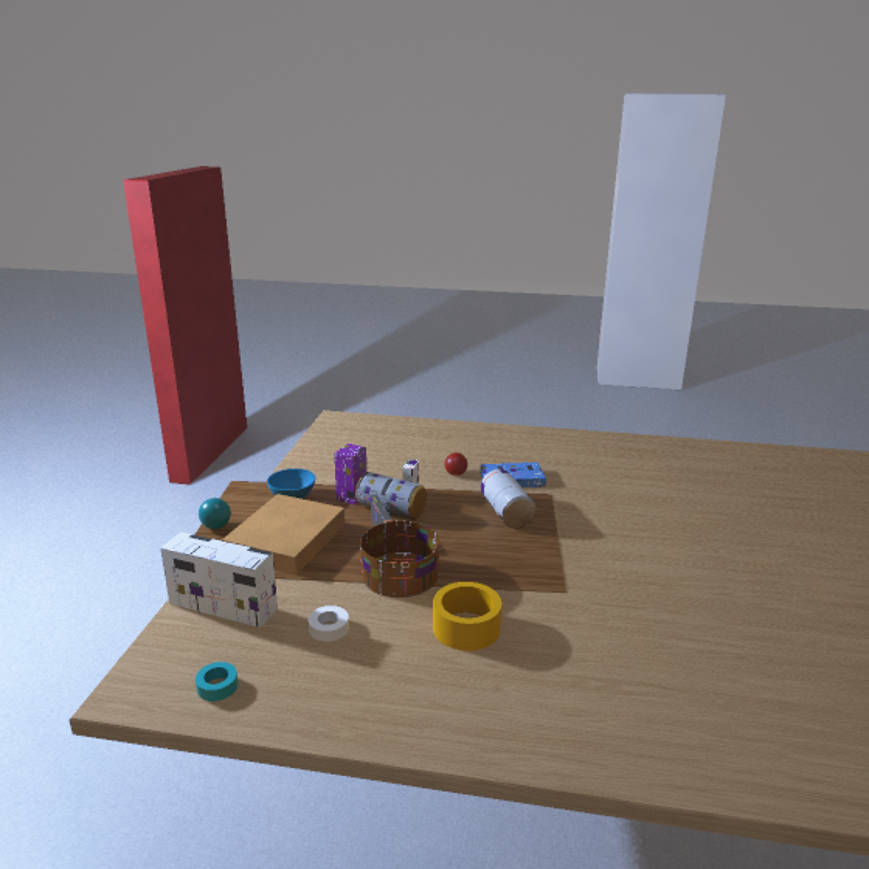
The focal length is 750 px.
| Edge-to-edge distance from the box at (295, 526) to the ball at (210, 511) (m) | 0.044 |
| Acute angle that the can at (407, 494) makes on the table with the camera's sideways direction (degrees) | 28 |
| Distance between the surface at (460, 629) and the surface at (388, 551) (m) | 0.267 |
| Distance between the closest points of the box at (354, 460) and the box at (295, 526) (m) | 0.071 |
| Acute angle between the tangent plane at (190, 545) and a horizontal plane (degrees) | 1 |
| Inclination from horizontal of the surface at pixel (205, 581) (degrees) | 90 |
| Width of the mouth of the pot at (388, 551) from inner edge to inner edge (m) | 0.125 |
